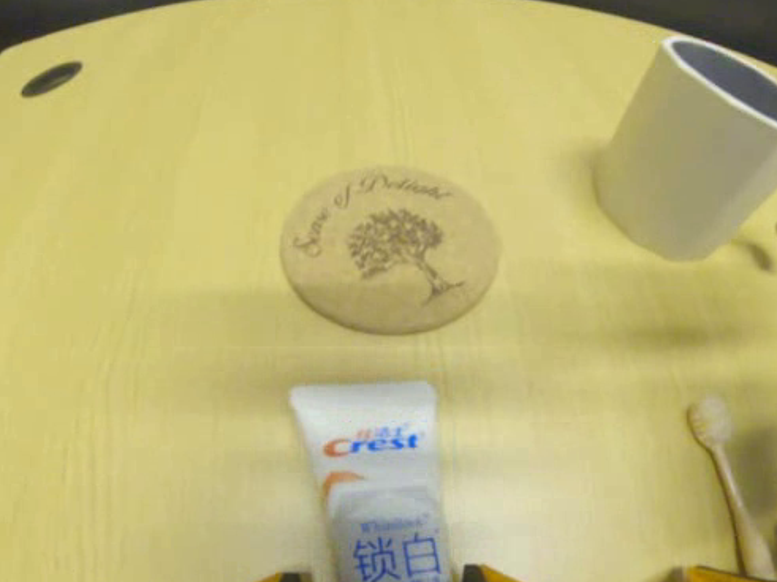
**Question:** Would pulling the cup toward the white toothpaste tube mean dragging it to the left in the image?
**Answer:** Yes.

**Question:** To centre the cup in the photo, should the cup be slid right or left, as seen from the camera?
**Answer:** Left.

